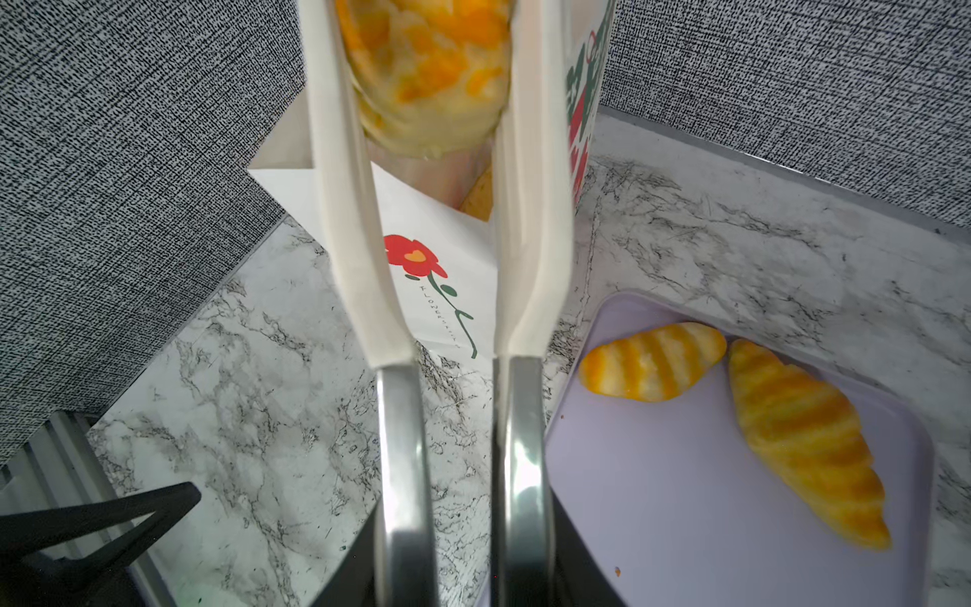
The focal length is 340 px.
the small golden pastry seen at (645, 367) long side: 12.8 centimeters
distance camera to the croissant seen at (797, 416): 25.6 centimeters
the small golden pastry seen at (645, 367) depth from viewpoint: 29.6 centimeters
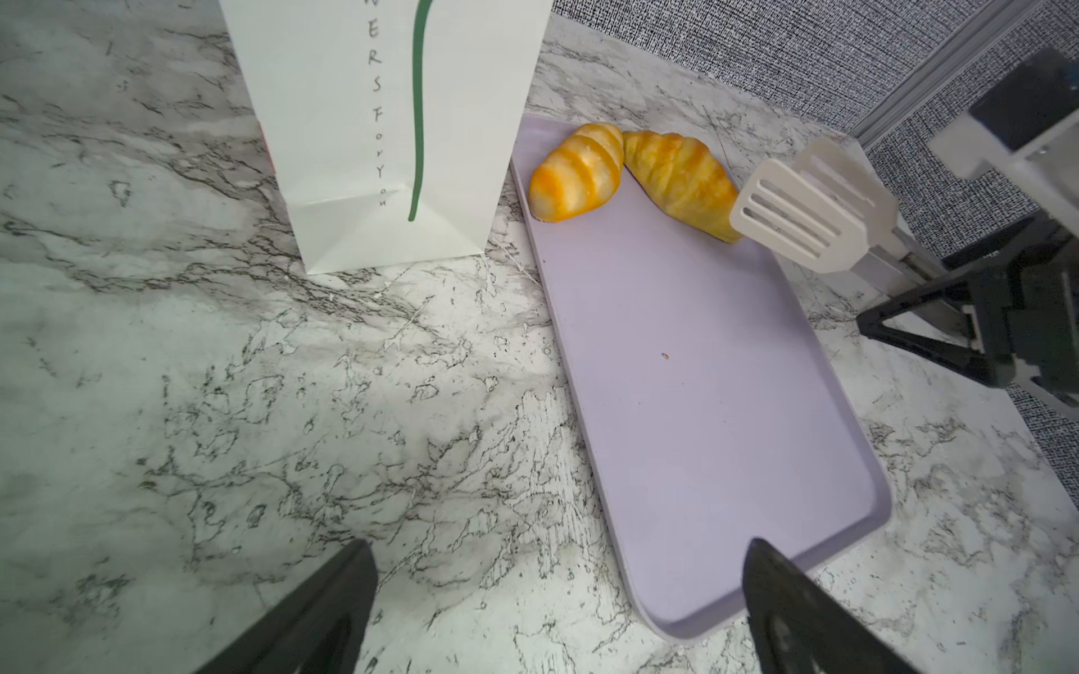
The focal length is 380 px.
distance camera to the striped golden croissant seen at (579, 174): 29.3 centimeters
